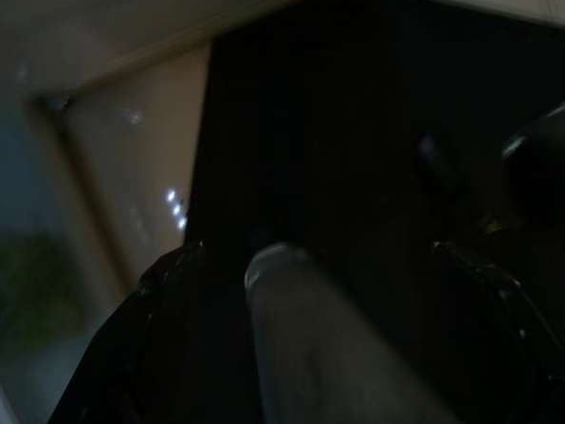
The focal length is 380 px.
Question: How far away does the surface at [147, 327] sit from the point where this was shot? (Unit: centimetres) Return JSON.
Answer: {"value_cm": 7.3}

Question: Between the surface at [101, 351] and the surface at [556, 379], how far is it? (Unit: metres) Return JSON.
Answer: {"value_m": 0.079}

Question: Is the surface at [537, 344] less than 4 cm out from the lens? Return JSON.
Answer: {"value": false}

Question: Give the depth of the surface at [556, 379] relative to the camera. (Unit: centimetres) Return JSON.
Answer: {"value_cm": 6.3}

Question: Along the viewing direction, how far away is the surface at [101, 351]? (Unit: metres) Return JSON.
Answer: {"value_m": 0.069}

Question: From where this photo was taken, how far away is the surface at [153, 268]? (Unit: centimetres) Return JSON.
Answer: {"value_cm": 9.0}

